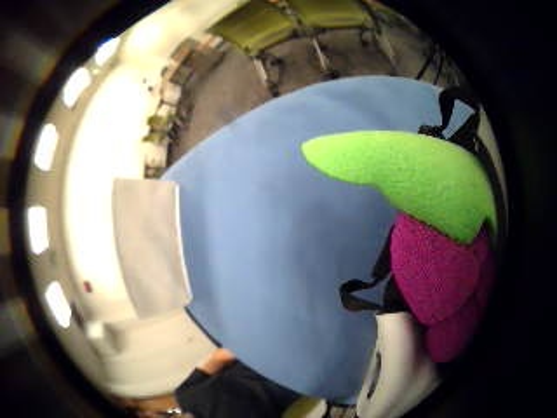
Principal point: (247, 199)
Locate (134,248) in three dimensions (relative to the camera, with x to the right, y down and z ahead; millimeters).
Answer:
(-238, 102, 221)

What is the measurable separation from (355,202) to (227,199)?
15.3 cm

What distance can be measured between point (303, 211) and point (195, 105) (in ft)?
8.669

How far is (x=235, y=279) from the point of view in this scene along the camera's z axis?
7.07 inches

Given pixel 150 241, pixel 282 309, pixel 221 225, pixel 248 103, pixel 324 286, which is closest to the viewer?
pixel 324 286

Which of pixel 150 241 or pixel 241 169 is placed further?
pixel 150 241

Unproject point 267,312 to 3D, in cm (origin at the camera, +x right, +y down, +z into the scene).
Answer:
(2.5, 14.6, 14.1)

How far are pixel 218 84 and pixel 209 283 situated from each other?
2306mm

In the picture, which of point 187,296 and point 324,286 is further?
point 187,296

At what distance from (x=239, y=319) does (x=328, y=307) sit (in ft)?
0.518

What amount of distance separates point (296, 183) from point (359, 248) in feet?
0.255

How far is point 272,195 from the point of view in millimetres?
140

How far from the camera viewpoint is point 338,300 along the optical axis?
3.46 inches

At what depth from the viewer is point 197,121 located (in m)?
1.822

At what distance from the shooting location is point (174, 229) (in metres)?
0.290

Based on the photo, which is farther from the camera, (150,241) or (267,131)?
(150,241)

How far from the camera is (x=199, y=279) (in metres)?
0.263

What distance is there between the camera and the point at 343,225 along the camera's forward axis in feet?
0.305

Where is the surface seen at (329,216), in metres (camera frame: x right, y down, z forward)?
(0.068, 0.014, 0.101)

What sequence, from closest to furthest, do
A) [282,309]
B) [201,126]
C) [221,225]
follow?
[282,309], [221,225], [201,126]

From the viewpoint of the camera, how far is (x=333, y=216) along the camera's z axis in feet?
0.324

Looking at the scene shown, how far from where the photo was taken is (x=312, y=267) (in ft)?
0.358

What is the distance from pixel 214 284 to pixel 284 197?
207 mm
